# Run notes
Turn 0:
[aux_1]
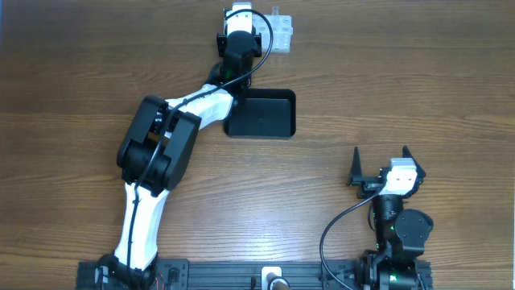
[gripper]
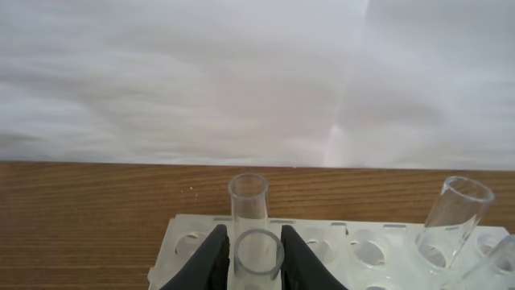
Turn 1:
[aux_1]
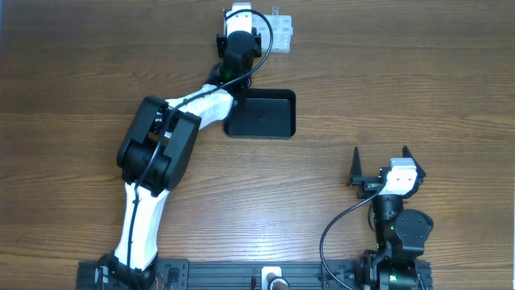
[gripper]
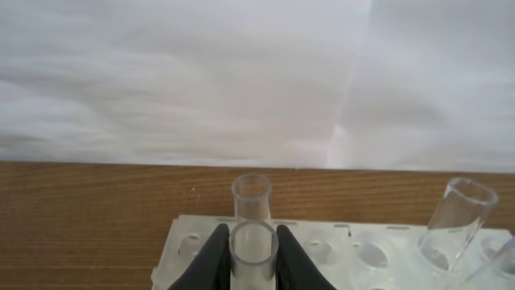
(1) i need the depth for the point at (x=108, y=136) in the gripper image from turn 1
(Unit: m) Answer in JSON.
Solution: {"value_m": 0.298}
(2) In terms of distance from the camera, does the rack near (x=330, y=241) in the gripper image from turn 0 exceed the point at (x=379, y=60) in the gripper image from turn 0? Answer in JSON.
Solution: {"value": false}
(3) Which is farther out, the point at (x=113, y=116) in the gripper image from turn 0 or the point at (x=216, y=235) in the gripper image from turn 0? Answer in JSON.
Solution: {"value": "point at (x=113, y=116) in the gripper image from turn 0"}
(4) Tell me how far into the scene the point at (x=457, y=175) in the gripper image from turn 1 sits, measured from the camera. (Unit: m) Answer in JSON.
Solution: {"value_m": 0.310}
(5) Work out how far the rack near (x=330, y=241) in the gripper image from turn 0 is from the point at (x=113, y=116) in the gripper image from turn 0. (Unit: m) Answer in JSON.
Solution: {"value_m": 0.253}
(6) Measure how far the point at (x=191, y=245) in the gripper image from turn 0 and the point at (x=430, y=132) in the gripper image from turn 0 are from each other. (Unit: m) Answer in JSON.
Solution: {"value_m": 0.282}
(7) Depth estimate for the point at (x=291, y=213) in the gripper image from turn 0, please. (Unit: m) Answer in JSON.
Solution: {"value_m": 0.261}
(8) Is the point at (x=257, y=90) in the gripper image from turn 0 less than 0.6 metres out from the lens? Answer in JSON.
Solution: {"value": true}
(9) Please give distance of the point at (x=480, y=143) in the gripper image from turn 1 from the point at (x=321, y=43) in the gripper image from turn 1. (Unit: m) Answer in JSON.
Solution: {"value_m": 0.223}
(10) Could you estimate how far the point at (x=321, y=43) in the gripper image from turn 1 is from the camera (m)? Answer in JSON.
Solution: {"value_m": 0.232}
